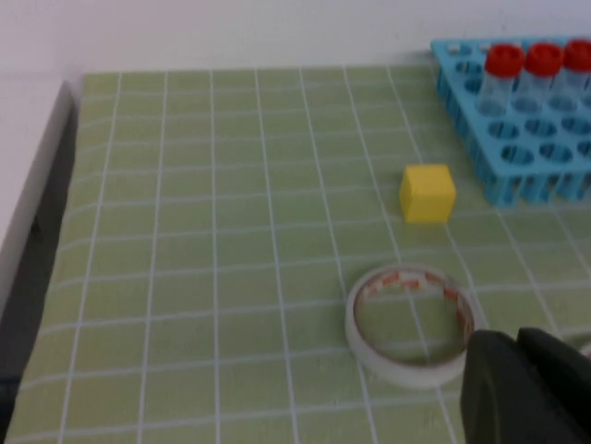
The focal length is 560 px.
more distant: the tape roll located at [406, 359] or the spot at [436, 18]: spot at [436, 18]
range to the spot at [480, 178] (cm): 52.5
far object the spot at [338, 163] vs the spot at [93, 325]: spot at [338, 163]
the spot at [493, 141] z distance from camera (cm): 48.6
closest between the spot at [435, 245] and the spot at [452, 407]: spot at [452, 407]
